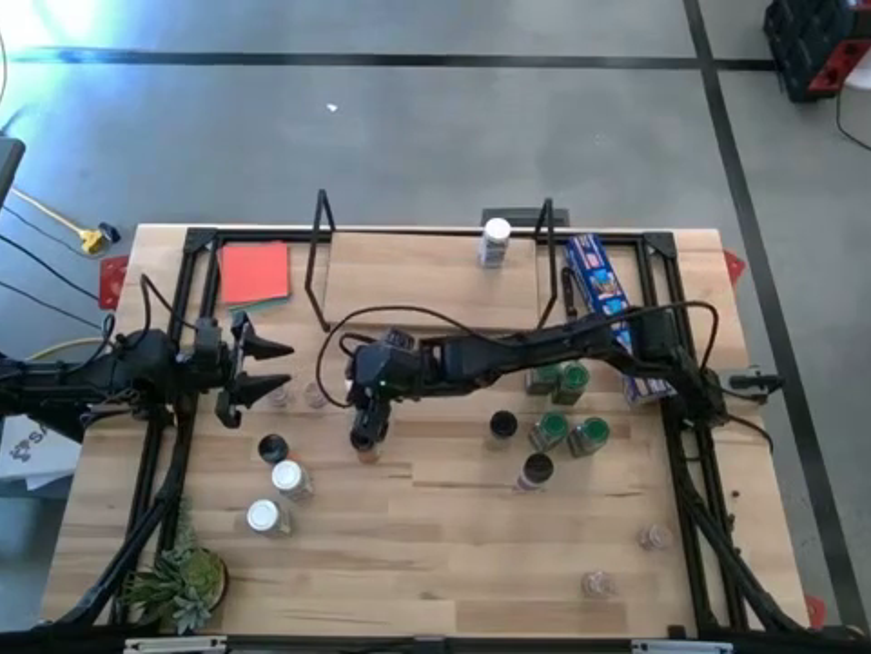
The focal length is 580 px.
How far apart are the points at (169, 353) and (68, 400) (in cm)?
25.3
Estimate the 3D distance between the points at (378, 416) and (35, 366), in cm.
52.3
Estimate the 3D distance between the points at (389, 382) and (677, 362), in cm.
36.5
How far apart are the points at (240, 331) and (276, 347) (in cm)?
7.5
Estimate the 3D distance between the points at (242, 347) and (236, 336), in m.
0.025
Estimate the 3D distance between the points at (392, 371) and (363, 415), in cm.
13.3
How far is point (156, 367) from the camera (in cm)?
79.9
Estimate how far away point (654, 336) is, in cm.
71.6
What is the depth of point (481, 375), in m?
0.757
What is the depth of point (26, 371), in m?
0.865
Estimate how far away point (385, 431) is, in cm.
88.4
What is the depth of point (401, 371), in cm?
77.6
